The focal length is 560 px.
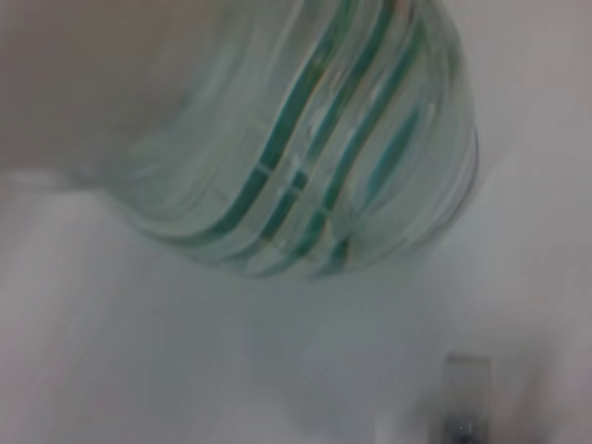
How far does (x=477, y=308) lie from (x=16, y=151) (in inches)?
8.09

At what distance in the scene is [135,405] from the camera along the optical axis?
0.231 m

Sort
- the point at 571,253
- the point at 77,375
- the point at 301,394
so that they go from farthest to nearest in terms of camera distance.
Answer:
the point at 77,375
the point at 301,394
the point at 571,253

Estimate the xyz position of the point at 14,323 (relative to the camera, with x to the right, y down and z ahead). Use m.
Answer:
(-0.128, 0.044, 0.251)

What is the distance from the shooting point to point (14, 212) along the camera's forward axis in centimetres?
25.2

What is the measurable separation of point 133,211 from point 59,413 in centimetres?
9.5

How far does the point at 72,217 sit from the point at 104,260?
2.4 centimetres

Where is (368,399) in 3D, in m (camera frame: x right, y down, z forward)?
(0.024, 0.062, 0.199)

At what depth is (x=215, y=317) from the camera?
0.219m

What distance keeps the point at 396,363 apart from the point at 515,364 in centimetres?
3.9

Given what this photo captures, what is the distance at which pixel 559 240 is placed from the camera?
0.591 feet

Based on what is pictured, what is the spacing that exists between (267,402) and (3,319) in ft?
0.427

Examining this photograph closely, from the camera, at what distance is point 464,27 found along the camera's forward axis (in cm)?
19.0

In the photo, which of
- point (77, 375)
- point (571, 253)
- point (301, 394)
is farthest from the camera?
point (77, 375)

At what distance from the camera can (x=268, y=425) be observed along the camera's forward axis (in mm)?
212

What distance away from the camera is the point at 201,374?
0.725 ft

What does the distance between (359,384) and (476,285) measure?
5.4 centimetres

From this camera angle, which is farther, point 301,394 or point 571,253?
point 301,394

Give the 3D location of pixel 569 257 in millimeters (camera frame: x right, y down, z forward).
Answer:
(85, 11, 179)

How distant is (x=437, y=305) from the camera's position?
192 millimetres

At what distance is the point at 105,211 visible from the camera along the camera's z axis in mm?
236

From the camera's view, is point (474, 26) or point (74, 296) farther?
point (74, 296)

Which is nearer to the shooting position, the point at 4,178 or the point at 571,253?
the point at 571,253
